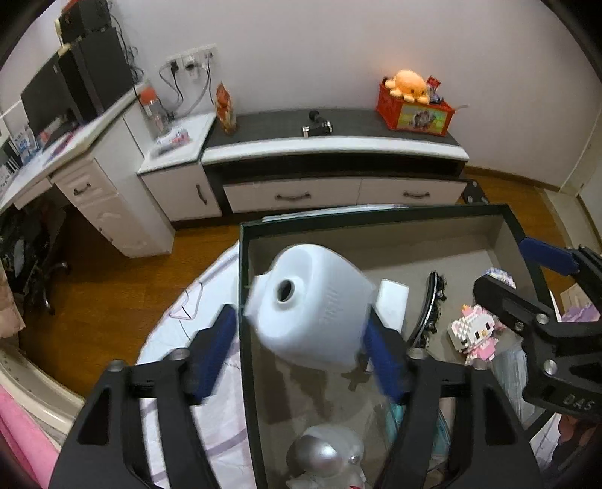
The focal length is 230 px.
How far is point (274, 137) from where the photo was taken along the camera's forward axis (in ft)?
2.751

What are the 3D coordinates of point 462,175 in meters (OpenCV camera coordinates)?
(0.829, -0.361, 0.891)

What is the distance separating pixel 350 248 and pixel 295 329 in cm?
13.8

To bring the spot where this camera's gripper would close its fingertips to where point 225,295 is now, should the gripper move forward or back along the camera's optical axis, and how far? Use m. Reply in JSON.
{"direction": "forward", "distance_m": 0.067}

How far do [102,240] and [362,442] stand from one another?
5.518 ft

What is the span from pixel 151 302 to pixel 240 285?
1.051 meters

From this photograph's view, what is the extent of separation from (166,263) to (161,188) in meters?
0.387

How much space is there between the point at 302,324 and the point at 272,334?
12 mm

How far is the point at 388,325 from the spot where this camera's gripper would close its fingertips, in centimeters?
6.3

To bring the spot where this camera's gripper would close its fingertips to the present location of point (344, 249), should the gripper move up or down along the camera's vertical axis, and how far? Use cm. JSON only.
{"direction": "up", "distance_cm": 3.3}

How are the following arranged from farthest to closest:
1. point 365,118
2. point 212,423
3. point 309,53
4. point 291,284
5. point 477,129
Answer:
point 477,129, point 365,118, point 309,53, point 212,423, point 291,284

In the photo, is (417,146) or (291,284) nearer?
(291,284)

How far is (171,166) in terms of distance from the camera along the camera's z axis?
2.533 ft

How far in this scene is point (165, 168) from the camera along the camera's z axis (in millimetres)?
773

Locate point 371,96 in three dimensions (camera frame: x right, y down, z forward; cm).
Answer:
(37.6, -74.3, 92.2)

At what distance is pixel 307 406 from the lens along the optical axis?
0.145m

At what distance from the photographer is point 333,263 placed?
8.2 centimetres

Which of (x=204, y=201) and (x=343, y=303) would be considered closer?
(x=343, y=303)

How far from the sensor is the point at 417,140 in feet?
2.728

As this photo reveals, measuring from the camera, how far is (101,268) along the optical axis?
1030mm

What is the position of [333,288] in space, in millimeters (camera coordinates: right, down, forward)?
(13, 14, 81)

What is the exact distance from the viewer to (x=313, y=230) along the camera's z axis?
0.178m

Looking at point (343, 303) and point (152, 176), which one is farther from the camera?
point (152, 176)

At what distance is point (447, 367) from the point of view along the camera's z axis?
0.063 metres

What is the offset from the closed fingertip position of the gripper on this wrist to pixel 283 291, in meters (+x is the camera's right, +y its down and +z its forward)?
(-0.004, -0.020, -0.052)

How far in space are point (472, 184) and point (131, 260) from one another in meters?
2.212

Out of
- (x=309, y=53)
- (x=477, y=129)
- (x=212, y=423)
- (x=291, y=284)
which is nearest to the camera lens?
(x=291, y=284)
